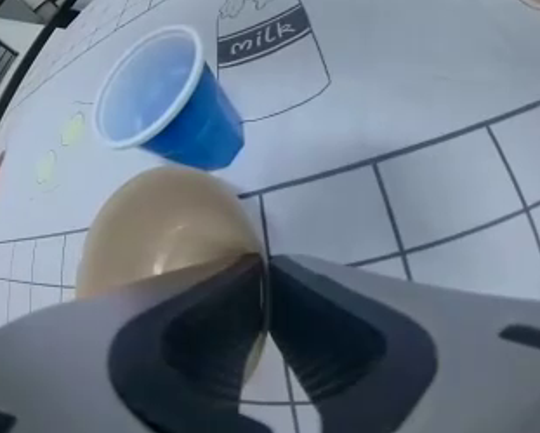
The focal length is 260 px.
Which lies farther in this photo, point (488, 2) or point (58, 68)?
point (58, 68)

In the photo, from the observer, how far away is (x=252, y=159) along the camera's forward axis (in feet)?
0.525

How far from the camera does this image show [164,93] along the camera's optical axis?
0.123 m

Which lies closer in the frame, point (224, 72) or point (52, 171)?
point (224, 72)

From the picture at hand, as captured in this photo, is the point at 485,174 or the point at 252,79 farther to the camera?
the point at 252,79

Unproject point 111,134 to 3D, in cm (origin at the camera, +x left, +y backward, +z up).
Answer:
(7.8, -11.2, 3.6)

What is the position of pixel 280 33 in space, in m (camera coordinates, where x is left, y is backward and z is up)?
(-0.009, -0.171, 0.141)

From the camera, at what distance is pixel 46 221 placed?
0.781 ft

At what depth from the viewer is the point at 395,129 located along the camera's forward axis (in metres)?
0.131

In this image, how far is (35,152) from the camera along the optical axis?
28.8 centimetres

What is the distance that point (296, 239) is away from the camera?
14.2cm

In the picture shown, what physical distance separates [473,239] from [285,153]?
108 mm

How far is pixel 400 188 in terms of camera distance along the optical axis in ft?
0.414

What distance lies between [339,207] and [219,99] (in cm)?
8.5

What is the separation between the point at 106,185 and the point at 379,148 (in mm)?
216

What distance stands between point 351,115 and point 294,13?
0.114 meters

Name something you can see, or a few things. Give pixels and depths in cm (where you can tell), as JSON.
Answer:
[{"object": "blue plastic cup", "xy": [164, 99]}, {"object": "milk bottle drawing", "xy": [271, 47], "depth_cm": 17.2}, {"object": "tan bowl", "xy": [164, 232], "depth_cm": 14.9}]

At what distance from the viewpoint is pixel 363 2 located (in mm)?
149
